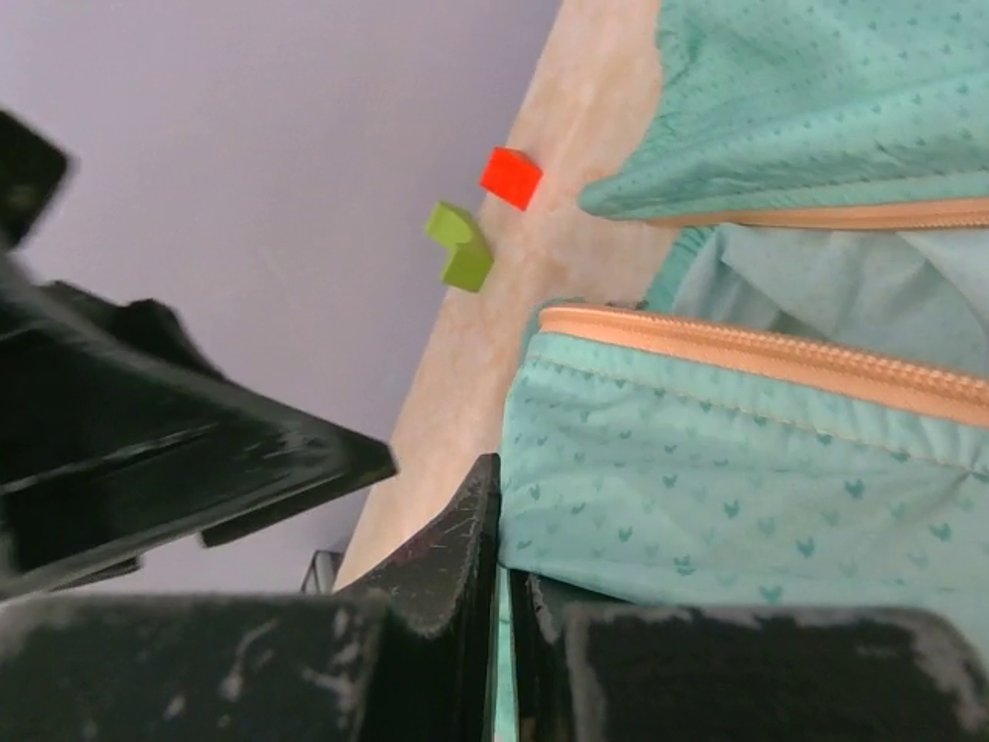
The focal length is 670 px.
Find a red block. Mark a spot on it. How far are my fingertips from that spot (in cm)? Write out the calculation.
Where the fingertips would meet: at (506, 468), depth ≈ 14.9 cm
Red block: at (509, 176), depth ≈ 39.1 cm
Ahead = object depth - fingertip depth = 39.1 - 14.9 = 24.2 cm
Right of the fingertips ≈ -0.5 cm
Down from the fingertips ≈ -13.7 cm
Total distance = √(ahead² + right² + down²) = √(24.2² + (-0.5)² + (-13.7)²) = 27.8 cm
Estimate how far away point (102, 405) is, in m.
0.169
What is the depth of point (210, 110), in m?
0.429
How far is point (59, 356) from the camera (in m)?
0.170
